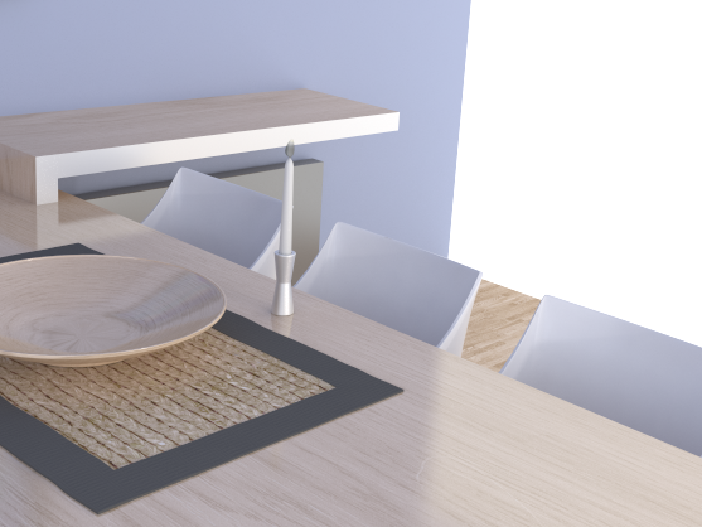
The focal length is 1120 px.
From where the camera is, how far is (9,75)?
3172 mm

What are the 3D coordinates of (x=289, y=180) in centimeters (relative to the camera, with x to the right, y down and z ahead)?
(-12, -16, 213)

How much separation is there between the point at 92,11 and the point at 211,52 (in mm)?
454

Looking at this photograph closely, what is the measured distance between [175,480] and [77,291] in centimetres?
68

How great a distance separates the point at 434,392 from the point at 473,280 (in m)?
0.46

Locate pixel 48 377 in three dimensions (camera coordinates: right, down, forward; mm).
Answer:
(-492, 185, 1878)

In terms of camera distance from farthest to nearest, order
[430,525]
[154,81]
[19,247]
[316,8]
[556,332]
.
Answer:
[316,8] → [154,81] → [19,247] → [556,332] → [430,525]

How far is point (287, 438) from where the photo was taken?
1.72m

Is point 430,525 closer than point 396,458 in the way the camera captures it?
Yes

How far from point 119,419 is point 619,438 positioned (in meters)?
0.78

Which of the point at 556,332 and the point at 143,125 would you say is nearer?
the point at 556,332

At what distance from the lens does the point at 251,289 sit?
2.33m

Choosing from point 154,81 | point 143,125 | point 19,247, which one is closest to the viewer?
point 19,247

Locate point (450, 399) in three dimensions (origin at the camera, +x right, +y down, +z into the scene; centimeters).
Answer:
(17, 23, 188)

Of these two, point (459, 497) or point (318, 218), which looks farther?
point (318, 218)

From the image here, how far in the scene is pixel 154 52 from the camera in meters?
3.48

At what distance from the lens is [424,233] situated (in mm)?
4652

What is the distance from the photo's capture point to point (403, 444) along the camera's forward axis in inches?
67.7

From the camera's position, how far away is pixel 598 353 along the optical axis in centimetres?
215

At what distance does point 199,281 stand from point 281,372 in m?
0.29

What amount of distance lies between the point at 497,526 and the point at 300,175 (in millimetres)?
2554

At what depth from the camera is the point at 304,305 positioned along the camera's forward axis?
226cm

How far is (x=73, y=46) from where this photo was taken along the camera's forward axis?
129 inches
